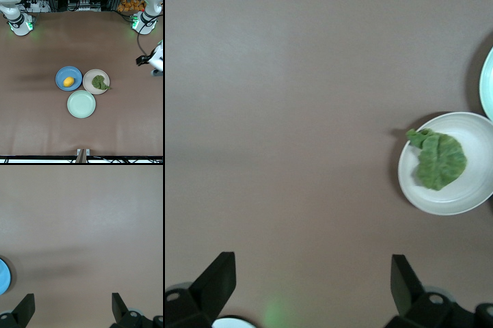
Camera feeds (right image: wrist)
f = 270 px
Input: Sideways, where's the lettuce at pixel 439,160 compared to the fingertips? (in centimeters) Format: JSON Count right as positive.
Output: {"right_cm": 21.1}
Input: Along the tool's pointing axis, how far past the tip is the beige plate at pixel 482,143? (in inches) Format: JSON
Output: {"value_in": 13.0}
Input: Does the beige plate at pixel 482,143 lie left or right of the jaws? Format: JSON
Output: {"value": "right"}
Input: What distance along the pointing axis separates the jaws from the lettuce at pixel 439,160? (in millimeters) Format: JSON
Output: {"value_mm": 330}
